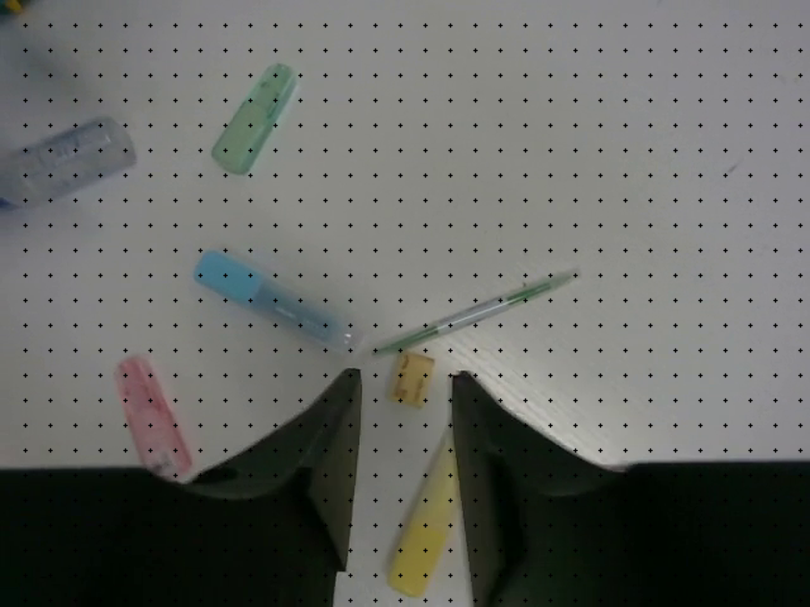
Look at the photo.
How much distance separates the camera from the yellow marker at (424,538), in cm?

29.8 cm

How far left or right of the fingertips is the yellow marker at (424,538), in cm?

right by 0.9 cm

